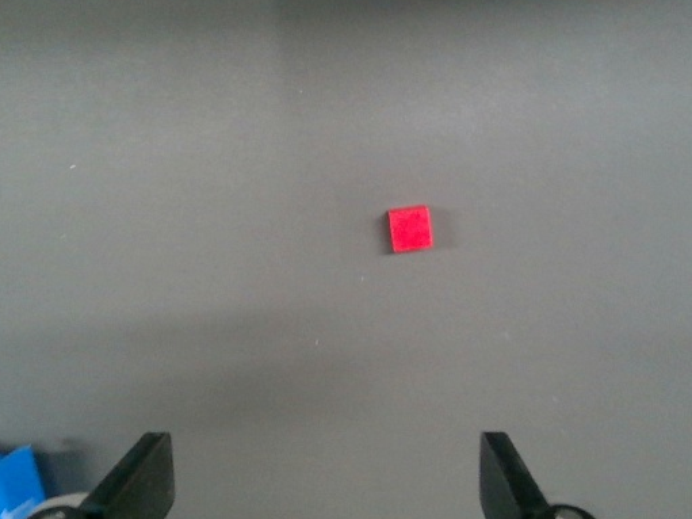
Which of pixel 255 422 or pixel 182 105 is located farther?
pixel 255 422

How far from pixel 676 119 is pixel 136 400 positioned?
605 mm

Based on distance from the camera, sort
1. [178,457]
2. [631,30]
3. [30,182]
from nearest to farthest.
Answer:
[631,30]
[30,182]
[178,457]

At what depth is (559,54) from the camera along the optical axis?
48.0 cm

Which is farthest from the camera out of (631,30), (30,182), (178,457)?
(178,457)

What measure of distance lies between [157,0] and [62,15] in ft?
0.30

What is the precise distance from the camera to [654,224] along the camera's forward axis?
503 mm

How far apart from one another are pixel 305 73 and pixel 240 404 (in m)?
0.34

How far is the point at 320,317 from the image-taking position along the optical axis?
53.0 centimetres

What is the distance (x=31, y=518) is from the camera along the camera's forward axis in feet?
0.35

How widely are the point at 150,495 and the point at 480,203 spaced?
0.43 m

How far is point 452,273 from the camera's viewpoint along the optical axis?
0.52 m

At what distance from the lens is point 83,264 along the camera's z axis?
0.53 meters

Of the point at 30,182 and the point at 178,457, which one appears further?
the point at 178,457

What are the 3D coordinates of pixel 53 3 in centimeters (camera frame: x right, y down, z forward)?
(-27.1, -23.7, 48.6)

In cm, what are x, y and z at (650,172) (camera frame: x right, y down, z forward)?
(29.1, -8.3, 49.5)

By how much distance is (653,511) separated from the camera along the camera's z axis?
555 millimetres

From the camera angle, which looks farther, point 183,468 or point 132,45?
point 183,468

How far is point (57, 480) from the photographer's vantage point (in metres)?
0.57

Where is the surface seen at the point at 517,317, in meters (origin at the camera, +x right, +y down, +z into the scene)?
(0.173, 0.059, 0.523)

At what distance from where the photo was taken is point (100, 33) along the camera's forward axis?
489 millimetres

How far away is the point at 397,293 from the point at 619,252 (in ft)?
0.72

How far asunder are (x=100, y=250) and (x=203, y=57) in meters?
0.21
